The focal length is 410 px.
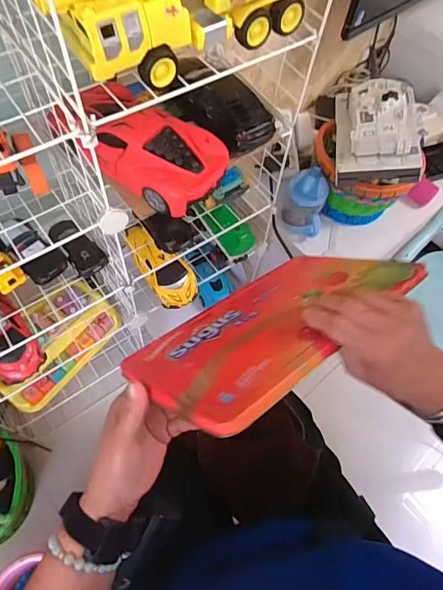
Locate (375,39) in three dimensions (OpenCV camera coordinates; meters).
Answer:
(0.374, -0.622, 1.010)

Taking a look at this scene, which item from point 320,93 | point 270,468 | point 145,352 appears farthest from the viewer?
point 320,93

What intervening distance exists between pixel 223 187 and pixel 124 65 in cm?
34.0

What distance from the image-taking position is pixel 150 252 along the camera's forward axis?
78.8 centimetres

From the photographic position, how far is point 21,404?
80.5 centimetres

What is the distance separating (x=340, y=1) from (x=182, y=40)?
2.003ft

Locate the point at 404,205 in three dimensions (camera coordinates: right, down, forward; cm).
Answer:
(38.5, -18.8, 87.0)

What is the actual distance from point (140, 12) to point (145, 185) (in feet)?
0.568

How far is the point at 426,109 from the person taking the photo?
1021mm

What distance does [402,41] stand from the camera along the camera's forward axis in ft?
3.551

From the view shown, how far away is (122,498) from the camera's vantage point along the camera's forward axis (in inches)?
14.04

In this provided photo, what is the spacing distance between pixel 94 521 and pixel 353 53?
3.610ft

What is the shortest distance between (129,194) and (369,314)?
13.08 inches

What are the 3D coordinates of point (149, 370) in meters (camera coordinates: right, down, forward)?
(-0.065, 0.069, 0.378)

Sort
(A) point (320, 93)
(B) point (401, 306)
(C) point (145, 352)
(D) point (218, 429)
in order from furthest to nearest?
(A) point (320, 93) > (C) point (145, 352) > (B) point (401, 306) > (D) point (218, 429)

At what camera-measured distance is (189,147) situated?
50.3 centimetres

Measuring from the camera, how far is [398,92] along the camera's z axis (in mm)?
693

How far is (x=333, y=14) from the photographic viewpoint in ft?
2.852

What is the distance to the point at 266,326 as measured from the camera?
0.382m

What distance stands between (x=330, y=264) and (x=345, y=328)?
0.191 meters

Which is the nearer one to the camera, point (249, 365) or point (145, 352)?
point (249, 365)

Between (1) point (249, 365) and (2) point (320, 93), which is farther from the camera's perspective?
(2) point (320, 93)

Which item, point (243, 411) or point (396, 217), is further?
point (396, 217)
